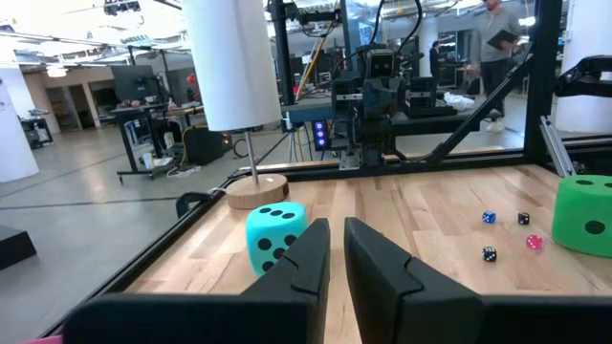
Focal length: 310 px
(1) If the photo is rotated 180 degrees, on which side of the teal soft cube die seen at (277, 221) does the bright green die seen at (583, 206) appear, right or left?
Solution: left
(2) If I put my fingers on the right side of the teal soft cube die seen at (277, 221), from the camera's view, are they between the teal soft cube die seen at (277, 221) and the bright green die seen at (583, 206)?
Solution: yes
